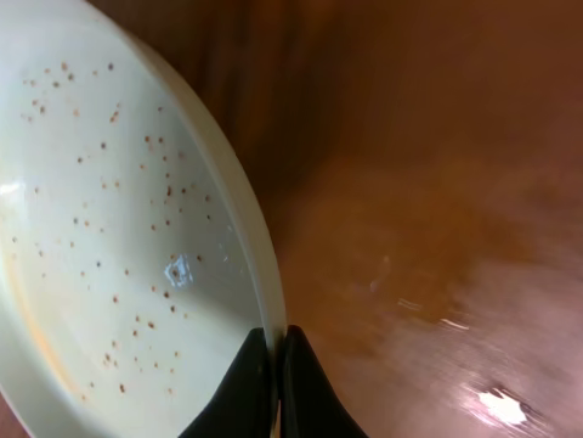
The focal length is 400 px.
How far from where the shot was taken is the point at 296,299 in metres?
0.197

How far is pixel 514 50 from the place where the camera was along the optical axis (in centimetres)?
14.9

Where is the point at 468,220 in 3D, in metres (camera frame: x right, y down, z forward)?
(0.071, 0.001, 0.163)

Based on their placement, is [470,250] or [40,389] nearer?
[470,250]

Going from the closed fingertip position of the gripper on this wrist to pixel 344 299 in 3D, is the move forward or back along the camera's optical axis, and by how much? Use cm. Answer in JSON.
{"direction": "forward", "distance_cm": 9.3}

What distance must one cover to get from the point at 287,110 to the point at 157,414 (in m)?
0.146

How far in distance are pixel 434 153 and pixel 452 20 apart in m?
0.052

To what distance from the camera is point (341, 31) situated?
0.171 meters

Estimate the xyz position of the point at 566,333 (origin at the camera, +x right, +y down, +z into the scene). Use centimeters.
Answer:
(10.6, 4.4, 15.6)

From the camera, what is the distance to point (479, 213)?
161 millimetres

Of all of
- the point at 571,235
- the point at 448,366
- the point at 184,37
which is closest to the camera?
the point at 571,235

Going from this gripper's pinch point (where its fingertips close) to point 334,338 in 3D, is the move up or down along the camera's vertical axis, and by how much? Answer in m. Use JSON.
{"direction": "down", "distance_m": 0.023}

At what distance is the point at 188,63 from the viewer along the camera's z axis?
0.659 ft

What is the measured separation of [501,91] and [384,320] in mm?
106

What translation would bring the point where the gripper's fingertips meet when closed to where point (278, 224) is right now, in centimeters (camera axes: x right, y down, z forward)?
(-0.1, -3.2, 10.0)

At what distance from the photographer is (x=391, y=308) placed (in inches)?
7.08

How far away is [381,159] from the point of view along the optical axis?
0.566ft

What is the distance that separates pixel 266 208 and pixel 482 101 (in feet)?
0.340

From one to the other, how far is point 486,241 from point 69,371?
19.7 cm

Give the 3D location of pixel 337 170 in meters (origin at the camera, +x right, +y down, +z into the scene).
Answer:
(0.020, -0.022, 0.180)

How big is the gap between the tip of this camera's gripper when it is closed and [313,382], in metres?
0.030

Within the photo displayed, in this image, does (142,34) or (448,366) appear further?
(142,34)

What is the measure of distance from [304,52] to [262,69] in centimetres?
2.1

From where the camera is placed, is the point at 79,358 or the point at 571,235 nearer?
the point at 571,235

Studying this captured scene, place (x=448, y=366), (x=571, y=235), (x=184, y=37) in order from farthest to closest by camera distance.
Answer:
(x=184, y=37), (x=448, y=366), (x=571, y=235)

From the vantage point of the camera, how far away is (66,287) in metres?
0.174

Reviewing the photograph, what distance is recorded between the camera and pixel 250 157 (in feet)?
0.641
